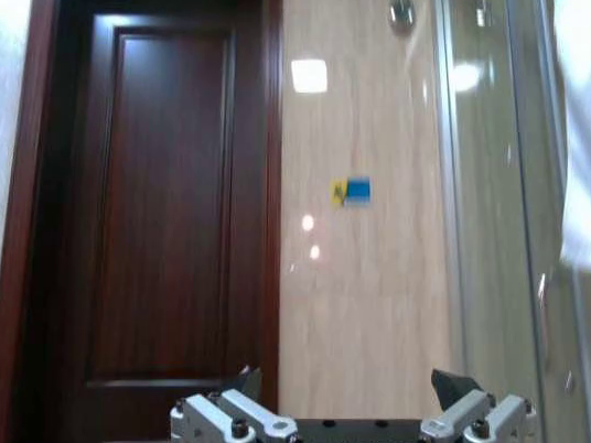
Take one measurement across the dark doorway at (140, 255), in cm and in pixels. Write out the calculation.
Physical span ≈ 71.7 cm
Opposite edges: (32, 246), (268, 266)
Span in pixels = sqrt((268 - 32)^2 + (266 - 246)^2) = 237 px
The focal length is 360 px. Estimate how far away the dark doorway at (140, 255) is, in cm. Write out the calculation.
Distance from the camera = focal length * physical span / span in pixels = 360 * 71.7 / 237 = 108.9 cm
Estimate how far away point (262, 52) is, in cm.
120.2
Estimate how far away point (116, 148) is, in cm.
122.6
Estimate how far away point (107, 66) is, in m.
1.278
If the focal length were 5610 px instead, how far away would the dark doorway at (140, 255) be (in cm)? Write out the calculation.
Distance from the camera = focal length * physical span / span in pixels = 5610 * 71.7 / 237 = 1697.2 cm
